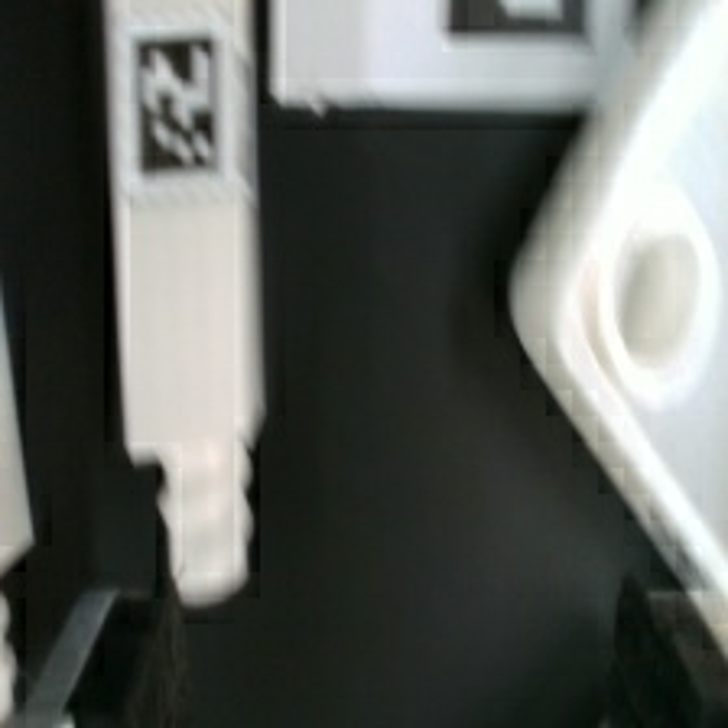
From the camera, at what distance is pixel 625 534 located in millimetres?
178

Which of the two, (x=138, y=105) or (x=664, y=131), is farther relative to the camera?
(x=664, y=131)

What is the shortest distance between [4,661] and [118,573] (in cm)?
3.6

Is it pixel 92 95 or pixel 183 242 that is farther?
pixel 92 95

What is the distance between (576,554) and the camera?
0.582 ft

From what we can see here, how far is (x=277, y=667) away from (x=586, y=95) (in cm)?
14.7

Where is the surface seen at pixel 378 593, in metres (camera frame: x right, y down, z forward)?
(0.003, 0.045, 0.173)

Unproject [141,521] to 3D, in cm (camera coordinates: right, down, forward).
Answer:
(-7.3, 3.0, 16.6)

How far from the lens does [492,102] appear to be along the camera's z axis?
0.166m

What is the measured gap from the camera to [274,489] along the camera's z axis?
0.168m

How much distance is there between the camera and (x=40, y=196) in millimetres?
158

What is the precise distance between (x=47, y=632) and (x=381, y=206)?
5.20 inches

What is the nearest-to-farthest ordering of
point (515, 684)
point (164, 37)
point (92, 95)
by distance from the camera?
1. point (164, 37)
2. point (92, 95)
3. point (515, 684)

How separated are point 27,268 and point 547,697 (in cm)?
18.7

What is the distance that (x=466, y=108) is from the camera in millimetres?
166

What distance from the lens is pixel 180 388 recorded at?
138 mm

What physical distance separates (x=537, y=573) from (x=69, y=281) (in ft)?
0.529

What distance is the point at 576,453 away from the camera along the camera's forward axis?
0.175 m

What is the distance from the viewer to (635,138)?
0.152 m

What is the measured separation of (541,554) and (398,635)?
0.051 m

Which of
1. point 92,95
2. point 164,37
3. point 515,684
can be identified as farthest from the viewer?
point 515,684

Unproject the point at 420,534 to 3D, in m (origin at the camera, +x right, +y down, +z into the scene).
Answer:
(0.017, 0.033, 0.173)

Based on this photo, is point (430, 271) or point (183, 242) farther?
point (430, 271)
